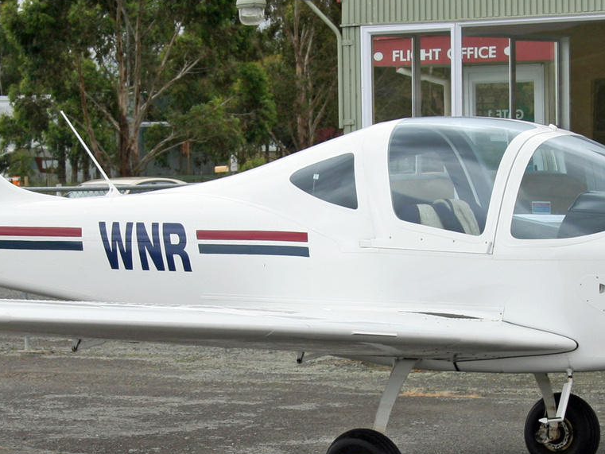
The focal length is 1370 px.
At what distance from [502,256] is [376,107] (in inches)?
276

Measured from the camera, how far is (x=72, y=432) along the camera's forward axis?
9.50 m

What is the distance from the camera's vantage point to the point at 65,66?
41.6 metres

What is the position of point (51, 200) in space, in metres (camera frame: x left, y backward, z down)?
(1.58, -8.63, -0.16)

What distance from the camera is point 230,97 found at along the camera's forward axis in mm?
43500

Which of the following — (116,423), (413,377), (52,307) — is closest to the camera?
(52,307)

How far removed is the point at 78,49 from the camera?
1646 inches

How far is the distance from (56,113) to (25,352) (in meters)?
30.5

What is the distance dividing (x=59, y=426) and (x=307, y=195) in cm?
323

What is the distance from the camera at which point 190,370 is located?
1248 cm

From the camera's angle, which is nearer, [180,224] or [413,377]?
[180,224]

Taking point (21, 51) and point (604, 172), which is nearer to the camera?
point (604, 172)

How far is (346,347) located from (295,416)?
125 inches

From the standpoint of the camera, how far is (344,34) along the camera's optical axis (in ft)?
46.0

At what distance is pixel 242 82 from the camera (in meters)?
42.9

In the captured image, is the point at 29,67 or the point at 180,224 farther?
the point at 29,67

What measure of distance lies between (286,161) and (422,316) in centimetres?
129

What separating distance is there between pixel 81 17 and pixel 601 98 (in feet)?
96.8

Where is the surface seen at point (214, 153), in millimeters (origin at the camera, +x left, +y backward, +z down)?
(2839, -44214, -2346)

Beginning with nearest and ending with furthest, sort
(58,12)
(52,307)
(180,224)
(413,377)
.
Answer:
1. (52,307)
2. (180,224)
3. (413,377)
4. (58,12)

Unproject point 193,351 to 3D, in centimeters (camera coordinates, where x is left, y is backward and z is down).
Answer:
(110, -1379, 126)

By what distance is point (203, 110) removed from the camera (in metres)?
43.3

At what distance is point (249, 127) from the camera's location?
44317 mm
